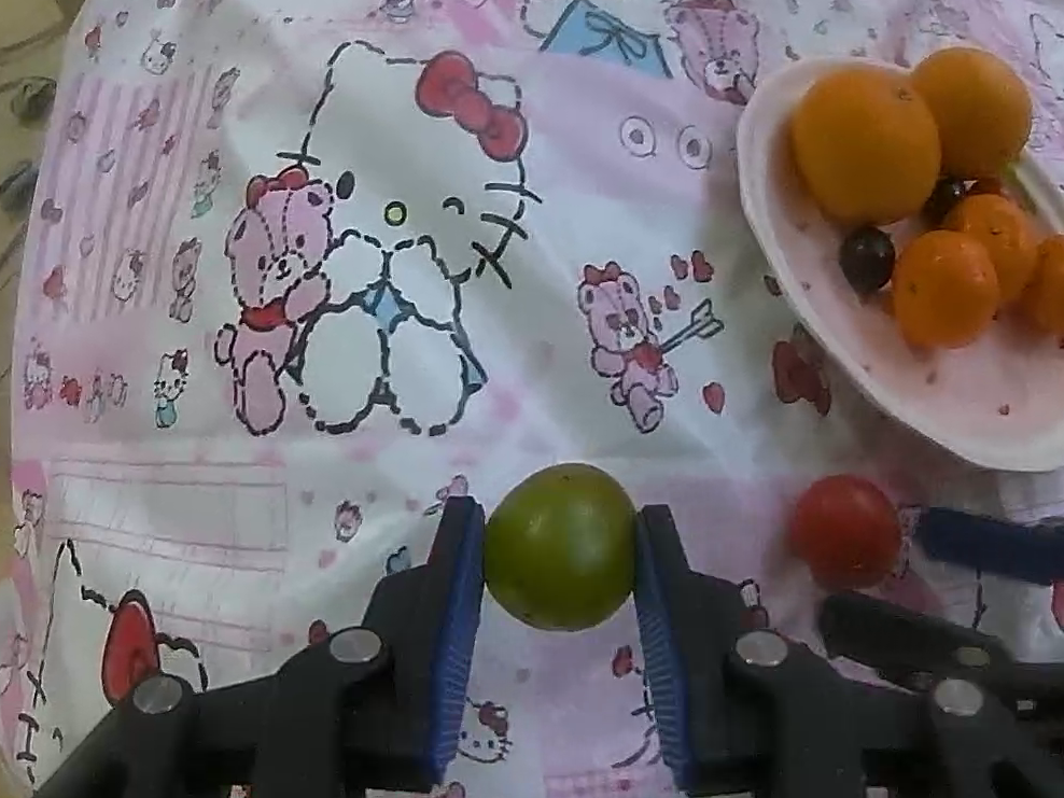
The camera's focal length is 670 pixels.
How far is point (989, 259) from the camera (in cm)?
20.4
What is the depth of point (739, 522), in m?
0.191
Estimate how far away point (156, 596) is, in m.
0.154
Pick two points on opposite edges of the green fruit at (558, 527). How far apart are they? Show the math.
True size: about 3.0 cm
Endpoints: (557, 629), (560, 466)
Size in the image = sqrt((560 - 557)^2 + (629 - 466)^2) = 163 px
